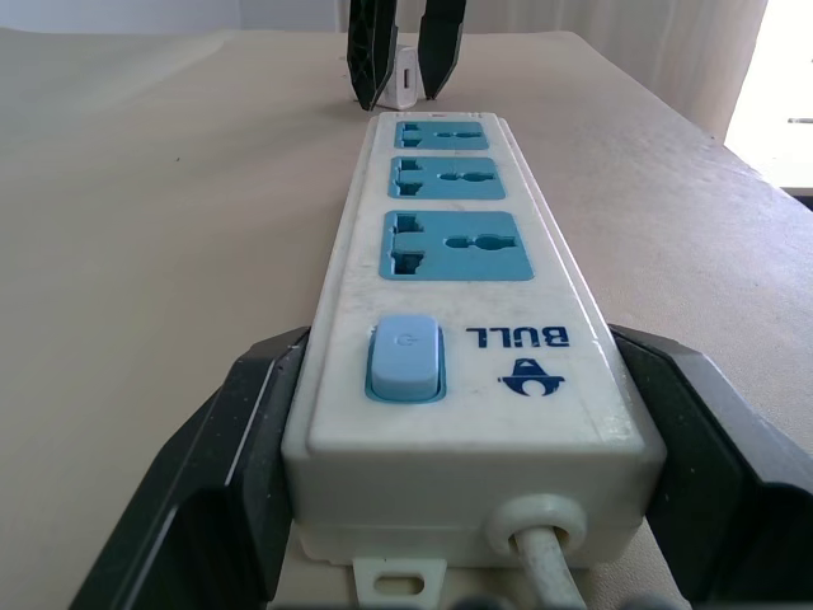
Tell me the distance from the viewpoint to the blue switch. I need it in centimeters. about 8.1 cm
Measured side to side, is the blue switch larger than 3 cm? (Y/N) N
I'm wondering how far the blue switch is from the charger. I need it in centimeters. about 28.1 cm
